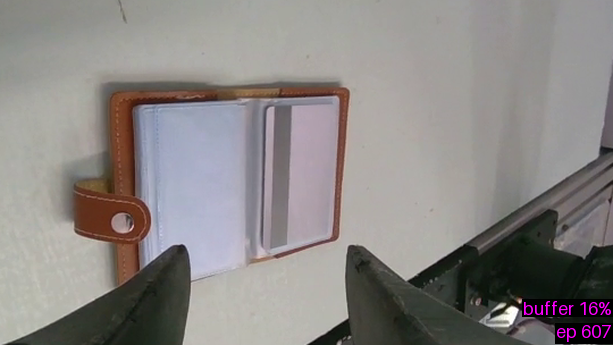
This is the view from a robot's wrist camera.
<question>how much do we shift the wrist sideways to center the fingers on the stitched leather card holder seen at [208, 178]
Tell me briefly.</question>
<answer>Roughly 1.3in to the left.</answer>
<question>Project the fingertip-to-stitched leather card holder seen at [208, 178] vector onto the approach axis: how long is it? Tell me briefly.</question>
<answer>About 3.7in.</answer>
